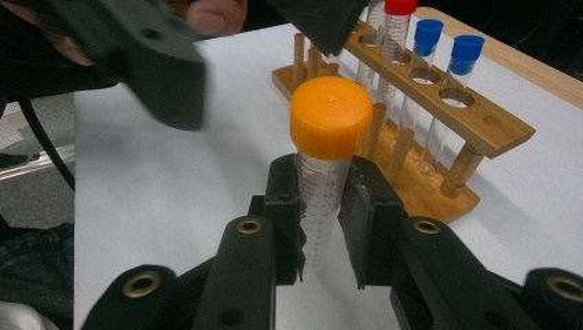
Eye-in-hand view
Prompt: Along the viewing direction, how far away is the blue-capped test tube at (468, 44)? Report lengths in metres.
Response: 0.173

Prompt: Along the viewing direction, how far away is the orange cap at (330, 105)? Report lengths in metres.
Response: 0.060

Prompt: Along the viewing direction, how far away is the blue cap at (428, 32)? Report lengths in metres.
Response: 0.189

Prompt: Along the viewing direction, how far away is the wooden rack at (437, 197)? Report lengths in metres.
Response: 0.230

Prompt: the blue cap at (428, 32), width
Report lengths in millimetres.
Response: 15

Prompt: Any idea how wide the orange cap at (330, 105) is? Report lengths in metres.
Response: 0.016

